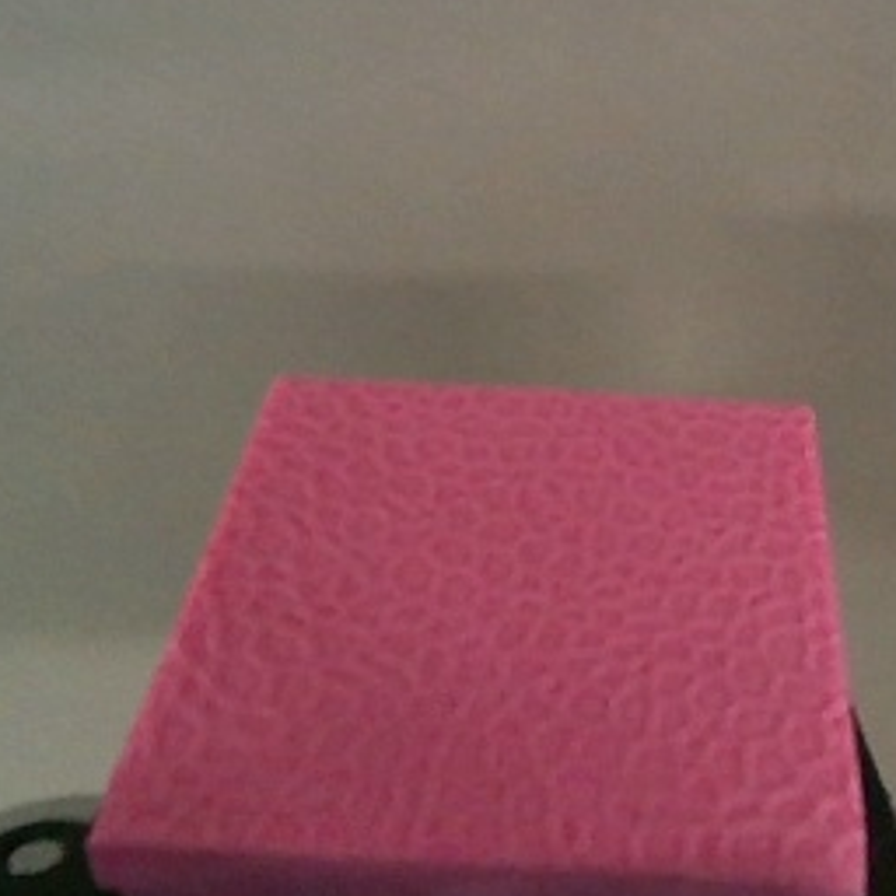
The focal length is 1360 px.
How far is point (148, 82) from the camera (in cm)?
21.5
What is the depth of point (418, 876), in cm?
9.9
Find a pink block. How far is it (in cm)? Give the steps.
Position in the image: (484, 792)
Opposite edges: (134, 729), (852, 729)
Size in the image = 852 - 134 = 718 px
Physical size ≈ 5.8 cm
Distance = focal length * physical size / size in the image = 1360 * 5.8 / 718 = 11.0 cm
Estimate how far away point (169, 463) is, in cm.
24.8
